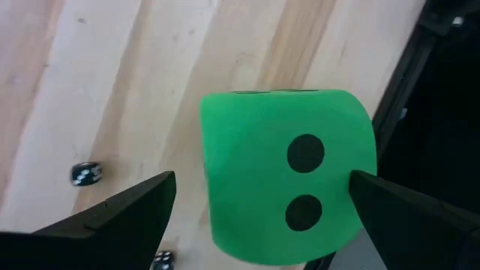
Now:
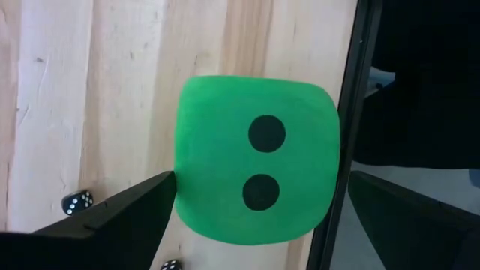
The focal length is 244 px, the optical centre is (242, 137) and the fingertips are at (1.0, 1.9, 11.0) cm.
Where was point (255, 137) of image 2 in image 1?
[294, 157]
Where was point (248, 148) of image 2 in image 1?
[286, 168]
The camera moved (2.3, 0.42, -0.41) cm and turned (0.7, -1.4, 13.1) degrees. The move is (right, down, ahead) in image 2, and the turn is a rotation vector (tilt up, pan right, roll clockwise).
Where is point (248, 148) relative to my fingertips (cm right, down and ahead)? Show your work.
Match in image 1: (286, 168)
Lens distortion: small
Corrected for the turn = (286, 168) rotated by (-0.7, 1.4, -13.1) degrees = (298, 160)
Disparity in x = 298 − 248 = 50 px
Pixels from centre = 298 − 242 = 56 px
Depth = (focal length × move right − pixels from centre × move ahead) ÷ disparity = (244 × 2.3 − 56 × (-0.41)) ÷ 50 = (561.2 − (-22.96)) ÷ 50 = 584.16 ÷ 50 = 11.7 cm
Right of the camera = (x − centre x) × depth ÷ focal length = (248 − 242) × 11.7 ÷ 244 = 0.3 cm
Down from the camera = (y − centre y) × depth ÷ focal length = (148 − 137) × 11.7 ÷ 244 = 0.5 cm
From the fingertips = (right, down, depth) − fingertips = (0.3, 0.5, 11.7) − (1.0, 1.9, 11.0) = (-0.7, -1.4, 0.7) cm
If I closed now, would that point be between the fingertips? maybe
